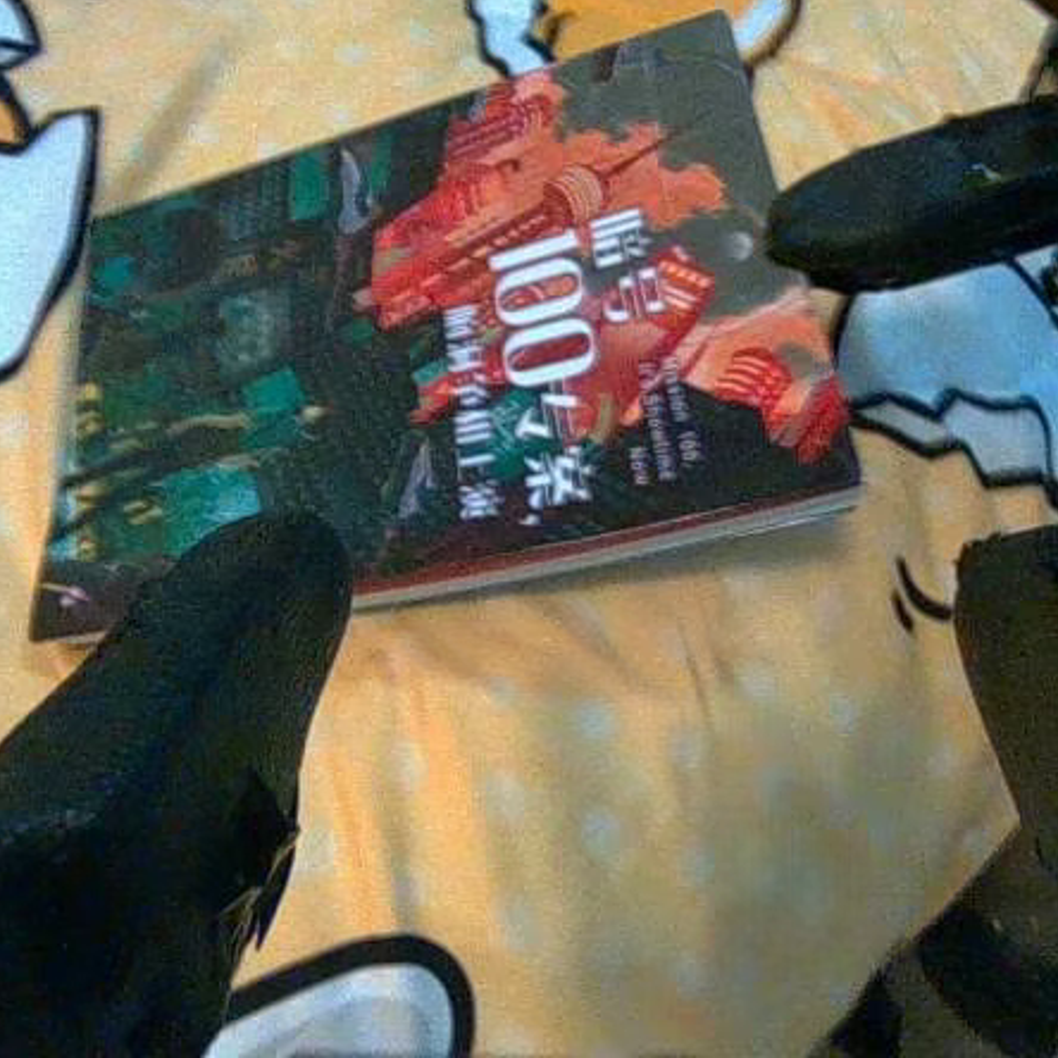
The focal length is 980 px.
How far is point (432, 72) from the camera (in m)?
0.36
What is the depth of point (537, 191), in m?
0.27
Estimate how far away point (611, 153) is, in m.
0.27
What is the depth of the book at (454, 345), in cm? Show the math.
Actual size ≈ 19.4 cm
Opposite edges: (66, 446), (769, 264)
Size in pixels = √((769 − 66)² + (446 − 264)²) = 726 px
Depth = focal length × actual size ÷ size in pixels = 980 × 19.4 ÷ 726 = 26.2 cm
